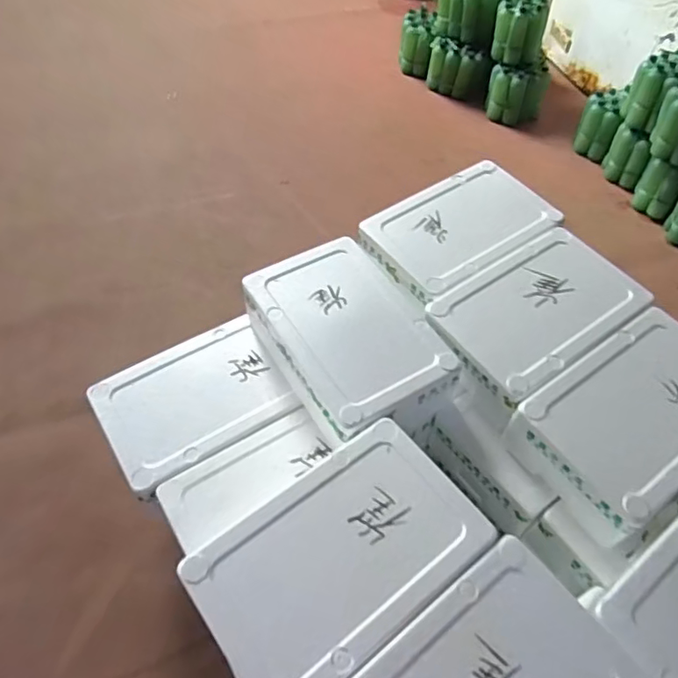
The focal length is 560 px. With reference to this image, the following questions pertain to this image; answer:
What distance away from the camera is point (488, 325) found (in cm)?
112.3

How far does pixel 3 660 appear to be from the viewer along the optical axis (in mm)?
1263

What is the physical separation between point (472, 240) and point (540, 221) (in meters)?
0.176

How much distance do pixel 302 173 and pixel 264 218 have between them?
8.74 inches

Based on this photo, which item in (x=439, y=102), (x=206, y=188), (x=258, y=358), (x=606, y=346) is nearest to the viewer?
(x=606, y=346)

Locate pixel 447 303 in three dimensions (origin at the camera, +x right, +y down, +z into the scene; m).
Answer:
(0.224, -0.072, 1.146)

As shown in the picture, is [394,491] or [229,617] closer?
[229,617]

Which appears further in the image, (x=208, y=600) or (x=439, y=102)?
(x=439, y=102)

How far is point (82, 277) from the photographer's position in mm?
2055

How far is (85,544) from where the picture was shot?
4.679 feet

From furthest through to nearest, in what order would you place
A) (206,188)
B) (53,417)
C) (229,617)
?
(206,188), (53,417), (229,617)

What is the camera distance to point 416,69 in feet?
8.781

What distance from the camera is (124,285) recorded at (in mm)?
2024

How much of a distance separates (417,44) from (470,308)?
77.69 inches

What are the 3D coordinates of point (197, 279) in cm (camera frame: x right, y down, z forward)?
(-50.7, -21.5, 203.5)

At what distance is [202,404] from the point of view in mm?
1171

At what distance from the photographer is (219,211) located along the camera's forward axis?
2.201 m

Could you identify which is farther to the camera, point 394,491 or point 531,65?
point 531,65

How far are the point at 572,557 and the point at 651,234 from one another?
1.486 m

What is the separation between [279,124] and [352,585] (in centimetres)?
204.6

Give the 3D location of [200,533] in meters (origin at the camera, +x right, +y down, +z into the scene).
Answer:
(-0.248, 0.349, 1.010)

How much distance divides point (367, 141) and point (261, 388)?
159.5 cm

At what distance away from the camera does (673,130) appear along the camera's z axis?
74.32 inches
